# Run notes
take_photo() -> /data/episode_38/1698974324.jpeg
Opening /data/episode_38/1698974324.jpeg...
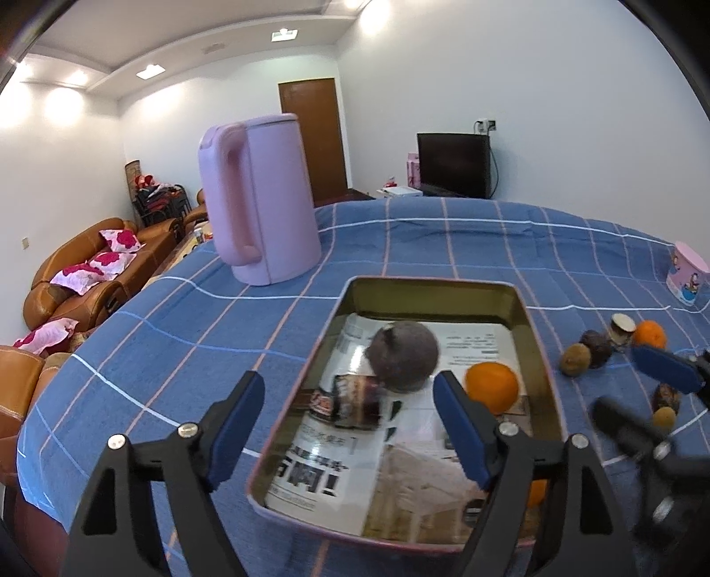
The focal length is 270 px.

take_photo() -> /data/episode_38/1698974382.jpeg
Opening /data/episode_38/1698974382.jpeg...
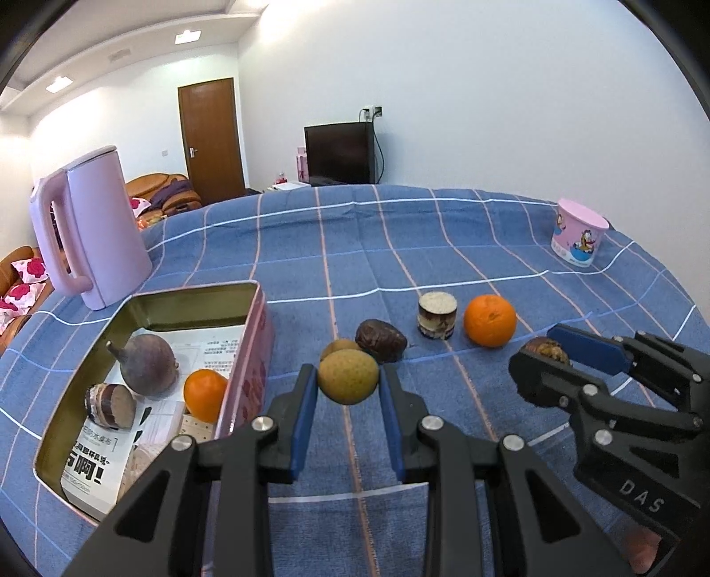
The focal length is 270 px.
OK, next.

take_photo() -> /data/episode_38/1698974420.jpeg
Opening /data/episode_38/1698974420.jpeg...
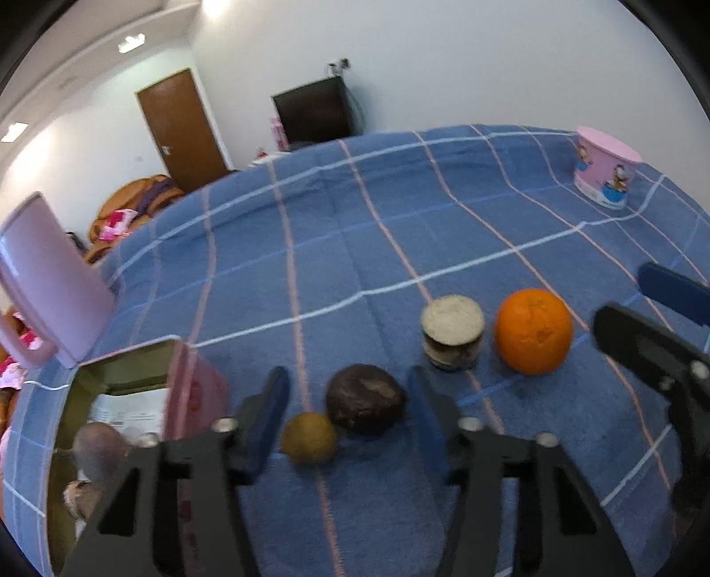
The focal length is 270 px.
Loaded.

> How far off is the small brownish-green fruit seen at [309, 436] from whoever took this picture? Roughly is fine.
about 10 cm
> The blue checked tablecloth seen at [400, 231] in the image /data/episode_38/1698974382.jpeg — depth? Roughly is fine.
about 37 cm
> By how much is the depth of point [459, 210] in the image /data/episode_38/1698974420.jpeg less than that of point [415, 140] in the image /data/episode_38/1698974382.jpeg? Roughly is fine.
102 cm
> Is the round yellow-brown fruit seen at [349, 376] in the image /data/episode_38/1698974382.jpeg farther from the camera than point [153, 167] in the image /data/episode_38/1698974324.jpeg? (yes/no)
no
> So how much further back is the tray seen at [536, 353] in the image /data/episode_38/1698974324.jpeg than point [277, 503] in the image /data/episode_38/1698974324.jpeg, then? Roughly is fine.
about 3 cm
